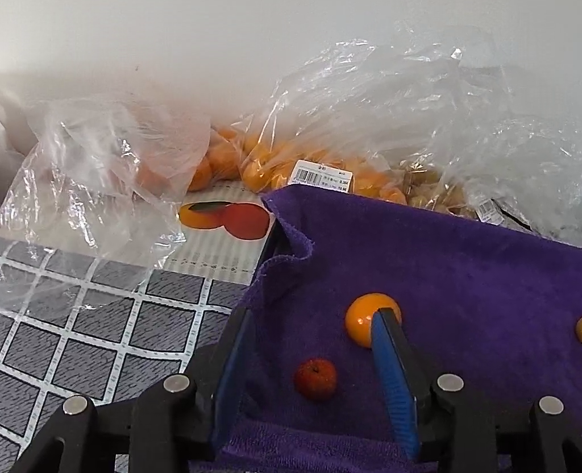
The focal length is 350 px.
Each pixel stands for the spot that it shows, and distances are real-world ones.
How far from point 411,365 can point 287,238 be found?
168 mm

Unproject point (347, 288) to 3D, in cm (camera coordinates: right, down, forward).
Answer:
(4.0, 3.7, 24.6)

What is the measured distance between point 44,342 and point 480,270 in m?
0.34

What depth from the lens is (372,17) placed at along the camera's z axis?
1.071 ft

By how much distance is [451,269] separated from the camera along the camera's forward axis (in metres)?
0.28

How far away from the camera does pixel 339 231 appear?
281 millimetres

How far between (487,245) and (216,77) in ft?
1.13

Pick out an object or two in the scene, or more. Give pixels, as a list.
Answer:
- clear plastic bags (91, 174)
- round orange fruit (364, 319)

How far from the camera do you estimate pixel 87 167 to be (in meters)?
0.25

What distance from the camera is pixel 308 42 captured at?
34.9cm

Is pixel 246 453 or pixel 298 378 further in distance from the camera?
pixel 298 378

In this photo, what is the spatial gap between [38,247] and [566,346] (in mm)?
422

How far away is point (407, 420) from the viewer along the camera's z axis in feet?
0.23

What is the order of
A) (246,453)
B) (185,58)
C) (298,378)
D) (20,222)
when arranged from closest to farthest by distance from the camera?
(246,453)
(298,378)
(20,222)
(185,58)

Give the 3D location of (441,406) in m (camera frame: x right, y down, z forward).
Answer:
(0.034, 0.040, 0.069)

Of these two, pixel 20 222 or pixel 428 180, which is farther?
pixel 428 180

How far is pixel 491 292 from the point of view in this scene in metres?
0.26

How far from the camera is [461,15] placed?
309 mm
